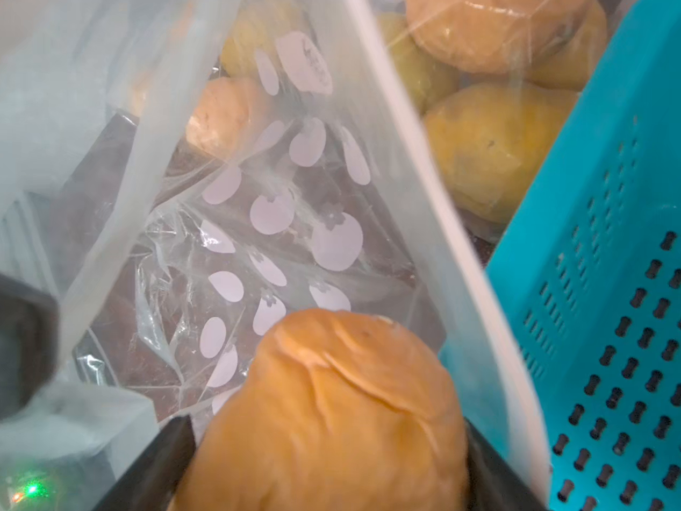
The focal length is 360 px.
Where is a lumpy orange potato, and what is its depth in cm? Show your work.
Pixel: (334, 419)
Opposite edges: (208, 426), (465, 426)
Span in the image = 465 − 208 = 257 px
True span ≈ 5.4 cm
Depth = focal length × true span ÷ span in the image = 360 × 5.4 ÷ 257 = 7.6 cm
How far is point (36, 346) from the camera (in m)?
0.057
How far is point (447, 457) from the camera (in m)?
0.071
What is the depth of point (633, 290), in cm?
17.6
